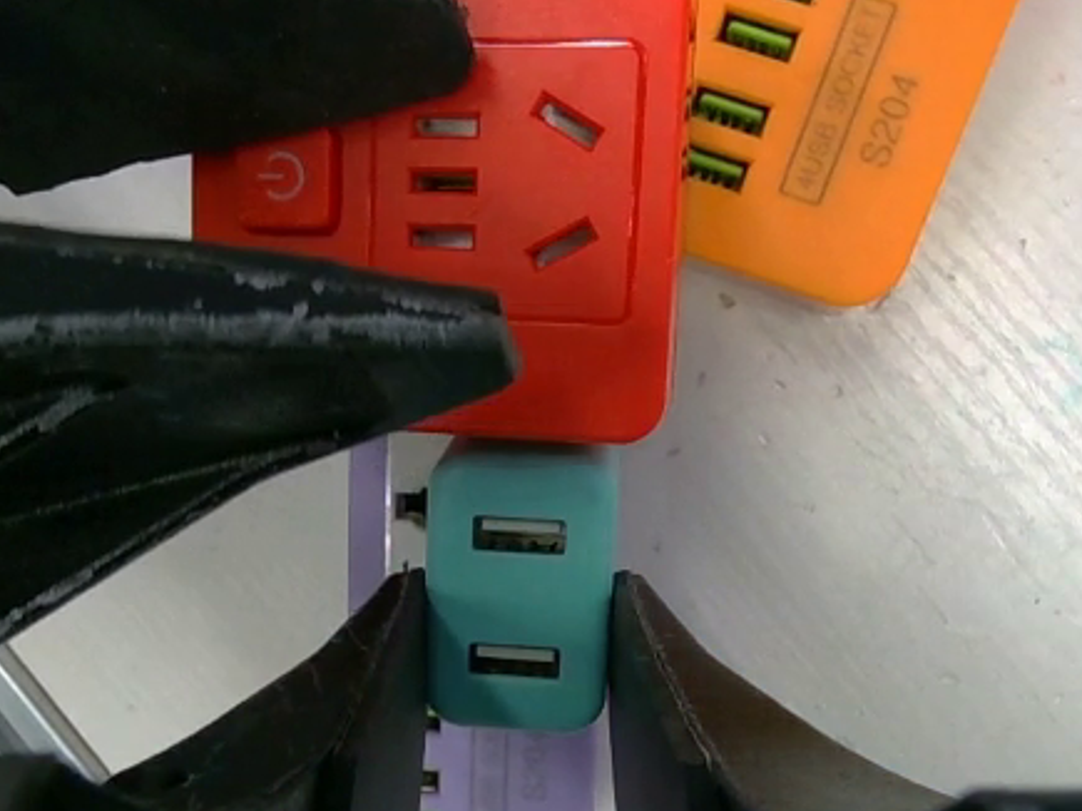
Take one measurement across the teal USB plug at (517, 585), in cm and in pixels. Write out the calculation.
Real size ≈ 2.5 cm
Opposite edges: (428, 581), (609, 591)
Size in the image = √((609 − 428)² + (591 − 581)²) = 181 px
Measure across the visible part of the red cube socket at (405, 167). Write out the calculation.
Real size ≈ 5.7 cm
Opposite edges: (200, 158), (680, 181)
Size in the image = √((680 − 200)² + (181 − 158)²) = 481 px
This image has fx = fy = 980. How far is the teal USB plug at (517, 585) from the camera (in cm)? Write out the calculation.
Depth = focal length × real size / size in the image = 980 × 2.5 / 181 = 13.5 cm
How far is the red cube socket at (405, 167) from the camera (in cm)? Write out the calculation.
Depth = focal length × real size / size in the image = 980 × 5.7 / 481 = 11.6 cm
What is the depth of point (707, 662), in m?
0.11
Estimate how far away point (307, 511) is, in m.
0.22
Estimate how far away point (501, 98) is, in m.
0.11
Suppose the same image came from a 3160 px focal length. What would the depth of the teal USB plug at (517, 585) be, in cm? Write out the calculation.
Depth = focal length × real size / size in the image = 3160 × 2.5 / 181 = 43.6 cm
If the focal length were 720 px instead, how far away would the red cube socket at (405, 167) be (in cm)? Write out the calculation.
Depth = focal length × real size / size in the image = 720 × 5.7 / 481 = 8.5 cm
